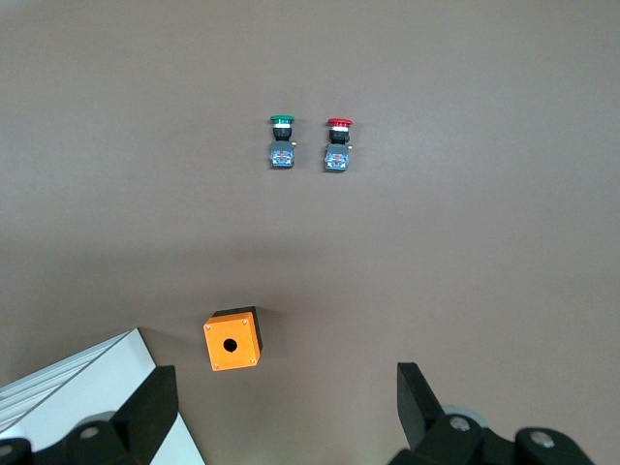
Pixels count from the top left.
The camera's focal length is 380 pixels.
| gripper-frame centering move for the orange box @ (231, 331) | 11.2 cm left, then 14.0 cm down |
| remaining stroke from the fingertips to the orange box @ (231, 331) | 40.6 cm |
